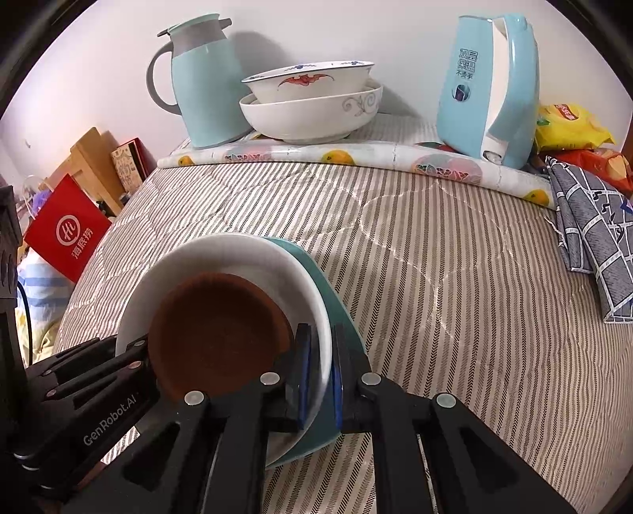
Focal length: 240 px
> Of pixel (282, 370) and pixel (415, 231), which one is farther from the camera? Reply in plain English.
Measured from the camera, the farther of pixel (415, 231) and pixel (282, 370) is pixel (415, 231).
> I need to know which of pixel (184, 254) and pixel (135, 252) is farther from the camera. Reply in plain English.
Out of pixel (184, 254) and pixel (135, 252), the one further from the camera is pixel (135, 252).
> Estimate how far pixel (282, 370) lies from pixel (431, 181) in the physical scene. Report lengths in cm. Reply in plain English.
Between pixel (431, 181) and pixel (282, 370), the distance is 24.9 cm.
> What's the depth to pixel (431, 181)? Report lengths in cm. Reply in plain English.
Pixel (431, 181) lies at roughly 24.1 cm from the camera.
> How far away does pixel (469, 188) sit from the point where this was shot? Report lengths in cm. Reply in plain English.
Measured from the camera, pixel (469, 188) is 22.9 cm away.
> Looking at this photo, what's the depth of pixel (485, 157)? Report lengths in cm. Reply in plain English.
Pixel (485, 157) is at a depth of 22.1 cm.
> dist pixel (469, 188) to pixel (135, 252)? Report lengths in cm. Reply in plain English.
Pixel (469, 188) and pixel (135, 252) are 41.5 cm apart.
